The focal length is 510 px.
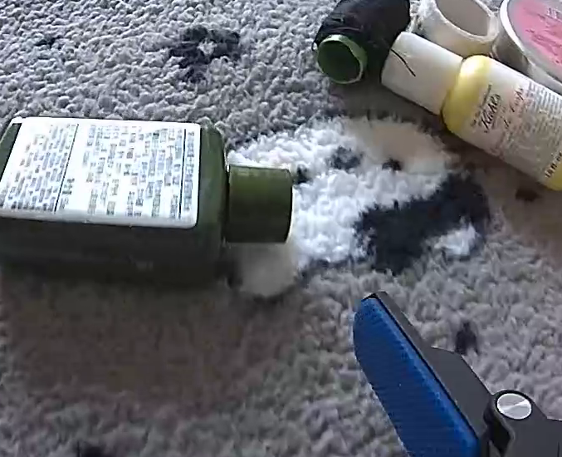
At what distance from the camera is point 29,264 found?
124mm

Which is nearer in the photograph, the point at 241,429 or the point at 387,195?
the point at 241,429

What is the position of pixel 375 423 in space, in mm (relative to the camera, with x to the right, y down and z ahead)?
(26, 49, 123)

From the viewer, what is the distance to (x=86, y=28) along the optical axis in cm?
18.7

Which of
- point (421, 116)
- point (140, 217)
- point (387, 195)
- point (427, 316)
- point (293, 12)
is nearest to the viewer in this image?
point (140, 217)

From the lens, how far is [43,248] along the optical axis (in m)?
0.116

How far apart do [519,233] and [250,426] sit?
0.349 ft

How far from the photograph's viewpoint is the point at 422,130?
179 mm

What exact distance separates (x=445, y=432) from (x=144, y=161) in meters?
0.092

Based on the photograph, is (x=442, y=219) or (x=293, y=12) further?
(x=293, y=12)

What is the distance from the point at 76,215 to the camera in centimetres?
11.2

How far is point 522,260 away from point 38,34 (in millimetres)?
203

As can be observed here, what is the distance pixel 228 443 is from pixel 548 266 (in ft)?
0.375

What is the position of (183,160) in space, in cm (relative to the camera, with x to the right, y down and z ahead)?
(-2.4, -1.7, 12.5)

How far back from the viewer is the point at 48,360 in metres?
0.117

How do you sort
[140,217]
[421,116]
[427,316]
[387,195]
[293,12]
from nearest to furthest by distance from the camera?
[140,217]
[427,316]
[387,195]
[421,116]
[293,12]

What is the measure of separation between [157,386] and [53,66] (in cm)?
12.8

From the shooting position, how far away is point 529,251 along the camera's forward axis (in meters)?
0.158

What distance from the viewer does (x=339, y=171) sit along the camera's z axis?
163 mm

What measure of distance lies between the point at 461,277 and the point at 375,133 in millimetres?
58

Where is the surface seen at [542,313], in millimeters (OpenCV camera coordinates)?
(84, 29, 146)

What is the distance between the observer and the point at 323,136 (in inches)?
6.73

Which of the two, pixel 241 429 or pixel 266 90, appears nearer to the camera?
pixel 241 429
